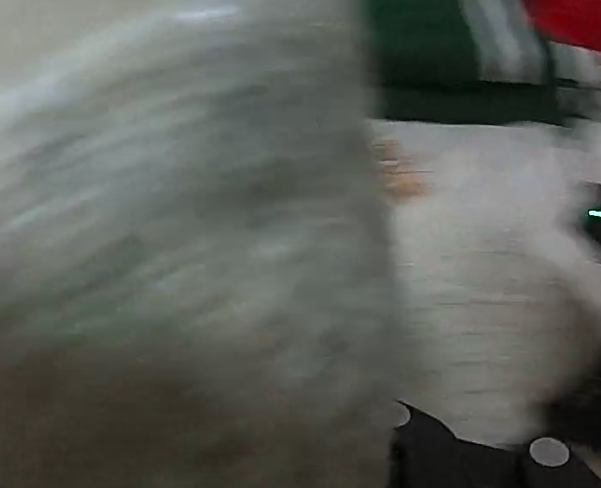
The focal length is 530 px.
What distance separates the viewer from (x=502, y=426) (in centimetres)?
32.8

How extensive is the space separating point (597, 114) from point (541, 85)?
88mm

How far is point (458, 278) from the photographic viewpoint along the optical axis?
0.42 m

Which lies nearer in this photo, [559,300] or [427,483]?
[427,483]

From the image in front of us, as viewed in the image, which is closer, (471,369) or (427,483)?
(427,483)

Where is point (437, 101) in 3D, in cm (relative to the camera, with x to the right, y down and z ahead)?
(13.5, -13.4, 48.8)

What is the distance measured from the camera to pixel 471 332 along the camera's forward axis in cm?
39.0

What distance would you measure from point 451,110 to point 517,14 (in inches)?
5.02

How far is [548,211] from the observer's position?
1.494ft

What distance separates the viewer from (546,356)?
0.37m

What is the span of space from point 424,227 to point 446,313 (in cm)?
8.5

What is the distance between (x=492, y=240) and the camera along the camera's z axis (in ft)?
1.45

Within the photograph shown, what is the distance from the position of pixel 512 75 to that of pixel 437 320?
242mm

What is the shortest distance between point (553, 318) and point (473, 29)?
27.5 centimetres

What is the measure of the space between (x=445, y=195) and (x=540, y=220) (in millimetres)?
94

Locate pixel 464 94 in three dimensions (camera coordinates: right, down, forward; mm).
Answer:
(161, -139, 481)

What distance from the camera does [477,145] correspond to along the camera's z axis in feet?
1.61

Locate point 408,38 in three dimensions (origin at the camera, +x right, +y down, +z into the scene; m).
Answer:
(0.105, -0.189, 0.465)

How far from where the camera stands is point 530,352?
373 mm

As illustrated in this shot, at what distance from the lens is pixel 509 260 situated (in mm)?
429
